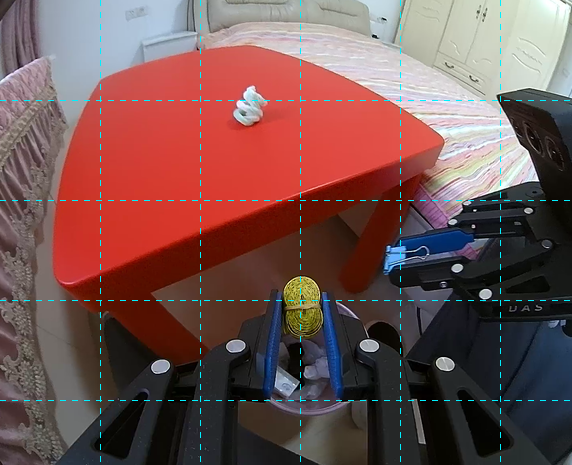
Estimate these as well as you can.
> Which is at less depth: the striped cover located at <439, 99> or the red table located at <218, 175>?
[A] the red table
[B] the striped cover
A
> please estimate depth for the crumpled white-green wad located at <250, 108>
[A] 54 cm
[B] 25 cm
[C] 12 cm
B
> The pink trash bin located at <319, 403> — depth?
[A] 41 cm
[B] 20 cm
A
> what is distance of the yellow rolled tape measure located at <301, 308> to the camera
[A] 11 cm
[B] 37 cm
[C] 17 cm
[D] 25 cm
A
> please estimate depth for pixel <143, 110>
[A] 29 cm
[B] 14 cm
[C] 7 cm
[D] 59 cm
A
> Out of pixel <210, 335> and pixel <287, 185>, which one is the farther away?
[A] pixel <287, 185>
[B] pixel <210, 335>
B
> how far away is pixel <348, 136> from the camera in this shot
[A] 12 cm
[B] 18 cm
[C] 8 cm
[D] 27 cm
D
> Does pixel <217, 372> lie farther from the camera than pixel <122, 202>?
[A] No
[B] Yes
A
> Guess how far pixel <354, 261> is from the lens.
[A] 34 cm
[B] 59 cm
B
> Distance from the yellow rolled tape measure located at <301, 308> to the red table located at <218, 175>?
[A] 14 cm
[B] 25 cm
A
